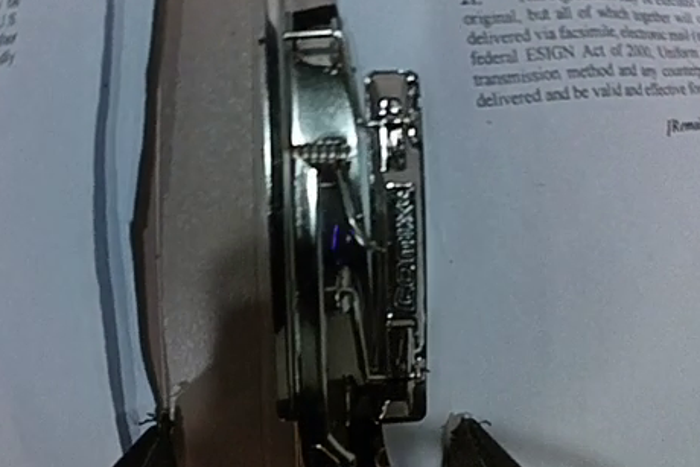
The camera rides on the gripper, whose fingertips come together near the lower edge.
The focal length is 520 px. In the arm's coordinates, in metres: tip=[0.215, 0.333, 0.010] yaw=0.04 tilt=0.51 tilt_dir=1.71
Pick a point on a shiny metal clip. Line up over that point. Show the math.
Shiny metal clip: pixel (347, 277)
Going straight down, the gripper lands at: (311, 451)
Offset right in the picture: about 0.007 m
Offset up in the picture: about 0.035 m
Picture right, in the arm's axes = (cos(yaw), sin(yaw)) = (cos(0.04), sin(0.04)) = (0.999, 0.040)
Picture up, in the arm's axes = (-sin(yaw), cos(yaw)) = (-0.040, 0.999)
Move = offset right * picture right + offset up * picture up = 0.007 * (0.999, 0.040) + 0.035 * (-0.040, 0.999) = (0.006, 0.035) m
Target = tip + move = (0.215, 0.333) + (0.006, 0.035) = (0.221, 0.368) m
Length of the move = sqrt(0.006^2 + 0.035^2) = 0.036 m
Lined up before moving (within 0.02 m)? 0.036 >= 0.02, so no
